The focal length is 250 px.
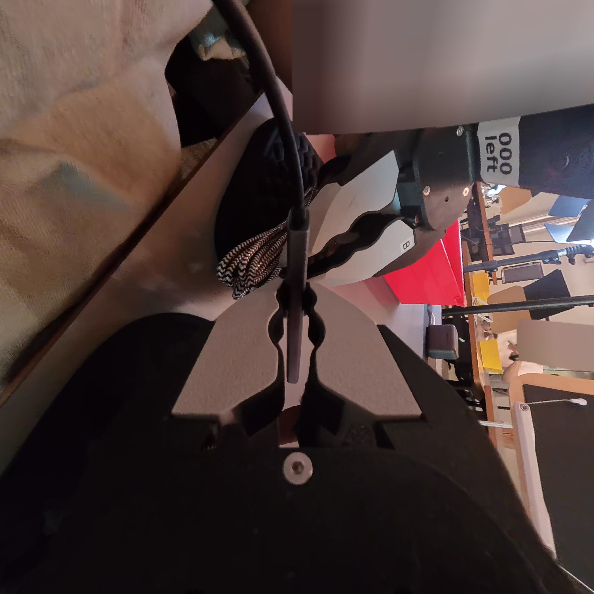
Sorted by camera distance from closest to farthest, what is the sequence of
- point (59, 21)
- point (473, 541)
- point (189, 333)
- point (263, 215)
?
point (473, 541)
point (59, 21)
point (189, 333)
point (263, 215)

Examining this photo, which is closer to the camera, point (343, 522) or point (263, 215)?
point (343, 522)

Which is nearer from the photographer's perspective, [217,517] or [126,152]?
[217,517]

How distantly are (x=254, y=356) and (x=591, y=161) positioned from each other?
0.167m

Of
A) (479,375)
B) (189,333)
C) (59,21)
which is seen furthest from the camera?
(479,375)

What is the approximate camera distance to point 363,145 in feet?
0.457

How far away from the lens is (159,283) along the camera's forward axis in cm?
14.5

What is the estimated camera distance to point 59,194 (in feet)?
0.325

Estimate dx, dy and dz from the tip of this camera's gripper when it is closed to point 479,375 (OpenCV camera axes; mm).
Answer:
(1114, 490, 1379)

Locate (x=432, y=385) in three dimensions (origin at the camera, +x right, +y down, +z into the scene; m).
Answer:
(0.039, 0.025, 0.072)

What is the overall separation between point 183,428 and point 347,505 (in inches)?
1.59

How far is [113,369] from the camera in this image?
0.113m

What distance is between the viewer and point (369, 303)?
14.67 inches

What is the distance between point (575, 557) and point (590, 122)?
541 millimetres

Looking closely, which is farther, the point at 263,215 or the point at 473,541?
the point at 263,215

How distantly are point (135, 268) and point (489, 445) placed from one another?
16.2 centimetres

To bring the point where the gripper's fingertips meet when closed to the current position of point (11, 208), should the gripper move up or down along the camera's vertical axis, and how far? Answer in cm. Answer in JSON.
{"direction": "up", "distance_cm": 2.4}

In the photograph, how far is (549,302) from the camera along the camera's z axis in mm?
1312

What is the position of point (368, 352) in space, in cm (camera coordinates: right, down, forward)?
(2.3, 1.8, 8.2)

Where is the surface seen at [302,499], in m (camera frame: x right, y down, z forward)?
(0.001, 0.037, 0.046)

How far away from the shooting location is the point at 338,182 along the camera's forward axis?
0.453ft

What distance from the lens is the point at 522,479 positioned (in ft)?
1.283

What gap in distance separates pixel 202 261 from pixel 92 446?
0.109 metres

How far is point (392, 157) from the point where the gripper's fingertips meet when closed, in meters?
0.092

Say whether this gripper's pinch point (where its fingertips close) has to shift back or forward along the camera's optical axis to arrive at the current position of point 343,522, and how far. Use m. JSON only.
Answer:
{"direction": "back", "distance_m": 0.102}

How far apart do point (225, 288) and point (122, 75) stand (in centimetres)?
12.5

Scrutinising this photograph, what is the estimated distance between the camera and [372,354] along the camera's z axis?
81 millimetres
